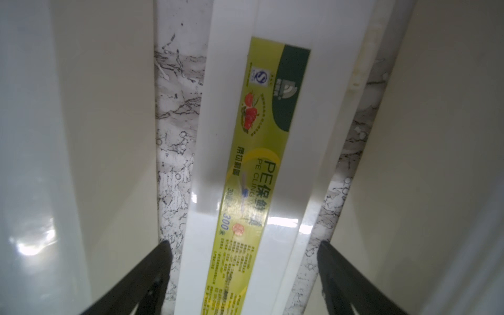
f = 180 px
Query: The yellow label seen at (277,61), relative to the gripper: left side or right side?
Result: right
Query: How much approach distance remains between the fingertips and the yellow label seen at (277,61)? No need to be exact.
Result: 3 centimetres
